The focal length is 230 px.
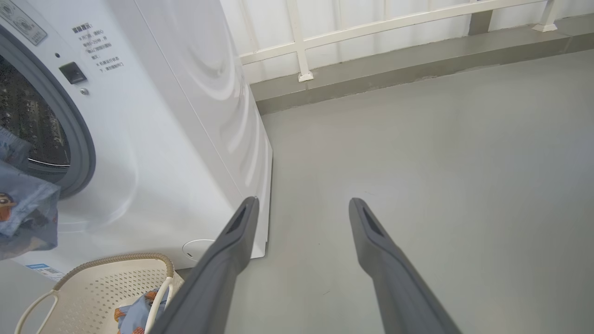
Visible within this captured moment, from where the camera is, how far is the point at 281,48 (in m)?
1.003

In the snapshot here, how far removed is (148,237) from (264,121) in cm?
70.0

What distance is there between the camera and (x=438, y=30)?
41.74 inches

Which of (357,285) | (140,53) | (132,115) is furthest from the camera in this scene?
(357,285)

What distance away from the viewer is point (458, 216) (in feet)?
1.575

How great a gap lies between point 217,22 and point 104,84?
325 millimetres

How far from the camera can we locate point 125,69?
239 mm

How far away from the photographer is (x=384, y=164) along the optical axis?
0.648 m

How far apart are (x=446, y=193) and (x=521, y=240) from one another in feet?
0.518

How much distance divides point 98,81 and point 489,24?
1.459 m

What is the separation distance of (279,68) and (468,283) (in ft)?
3.528

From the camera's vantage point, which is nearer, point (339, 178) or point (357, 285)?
point (357, 285)

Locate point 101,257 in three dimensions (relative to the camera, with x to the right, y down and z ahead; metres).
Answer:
(-0.419, 0.196, 0.470)

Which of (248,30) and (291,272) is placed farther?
(248,30)

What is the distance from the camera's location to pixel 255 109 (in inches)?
27.16

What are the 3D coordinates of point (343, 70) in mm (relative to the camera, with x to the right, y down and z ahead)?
(218, -456, 1078)

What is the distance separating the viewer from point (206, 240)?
17.55 inches

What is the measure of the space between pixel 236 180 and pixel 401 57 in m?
0.996

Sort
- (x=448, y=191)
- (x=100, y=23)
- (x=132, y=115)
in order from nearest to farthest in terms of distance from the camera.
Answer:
1. (x=100, y=23)
2. (x=132, y=115)
3. (x=448, y=191)

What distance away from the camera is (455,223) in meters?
0.469

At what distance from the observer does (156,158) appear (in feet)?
1.032

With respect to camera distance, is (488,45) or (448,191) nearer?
(448,191)

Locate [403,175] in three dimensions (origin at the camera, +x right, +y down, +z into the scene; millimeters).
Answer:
(281, 25, 602)
